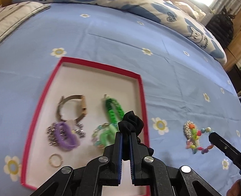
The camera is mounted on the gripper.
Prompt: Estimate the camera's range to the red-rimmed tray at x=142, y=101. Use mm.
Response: 272 millimetres

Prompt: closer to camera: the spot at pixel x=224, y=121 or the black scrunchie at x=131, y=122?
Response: the black scrunchie at x=131, y=122

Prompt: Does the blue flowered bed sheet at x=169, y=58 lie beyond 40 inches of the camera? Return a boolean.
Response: false

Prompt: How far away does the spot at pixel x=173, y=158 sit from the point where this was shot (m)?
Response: 0.235 metres

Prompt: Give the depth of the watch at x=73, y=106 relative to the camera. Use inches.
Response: 9.2 inches

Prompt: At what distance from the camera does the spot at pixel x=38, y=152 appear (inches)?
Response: 6.1 inches

